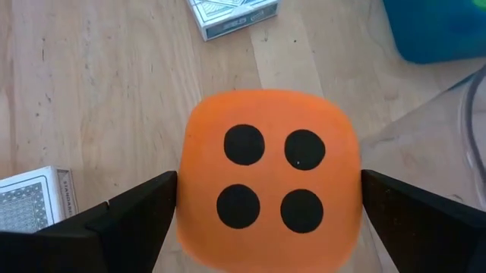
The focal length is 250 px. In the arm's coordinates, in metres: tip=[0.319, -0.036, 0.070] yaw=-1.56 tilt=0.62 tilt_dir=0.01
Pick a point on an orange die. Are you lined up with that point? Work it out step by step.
Orange die: at (267, 178)
Going straight down, the gripper lands at: (267, 179)
Gap right in the image ≈ -0.001 m
Gap up in the image ≈ -0.001 m
Image right, in the arm's axes = (cos(yaw), sin(yaw)) = (cos(-1.56), sin(-1.56)) = (0.011, -1.000)
Image up, in the arm's axes = (-sin(yaw), cos(yaw)) = (1.000, 0.011)
Move = gap right * image right + gap up * image up = -0.001 * (0.011, -1.000) + (-0.001) * (1.000, 0.011) = (-0.001, 0.001) m
New position = tip + move = (0.319, -0.036) + (-0.001, 0.001) = (0.318, -0.035) m
Distance to move = sqrt((-0.001)^2 + 0.001^2) = 0.001 m
Lined up (within 0.02 m)? 0.001 < 0.02, so yes
